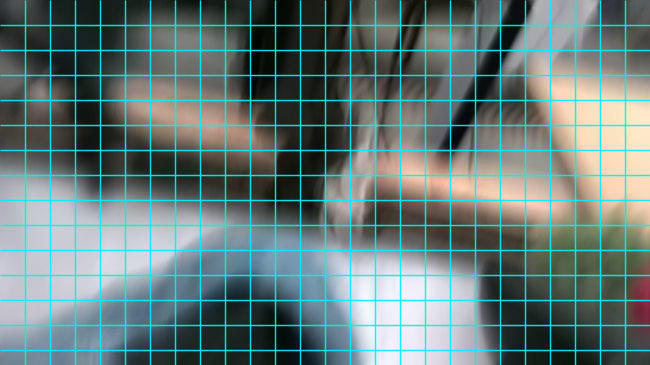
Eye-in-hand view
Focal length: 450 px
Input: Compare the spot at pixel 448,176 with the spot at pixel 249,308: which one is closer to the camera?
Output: spot at pixel 249,308
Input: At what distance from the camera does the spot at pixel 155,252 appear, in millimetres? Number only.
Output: 502
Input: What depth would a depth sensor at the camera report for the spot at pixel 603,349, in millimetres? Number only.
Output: 60
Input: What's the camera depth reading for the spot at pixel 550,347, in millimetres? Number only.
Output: 70
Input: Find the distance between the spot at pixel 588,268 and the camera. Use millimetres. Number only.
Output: 438
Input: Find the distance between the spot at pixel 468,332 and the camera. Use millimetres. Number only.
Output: 503
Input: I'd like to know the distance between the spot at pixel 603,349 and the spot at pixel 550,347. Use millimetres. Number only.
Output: 11
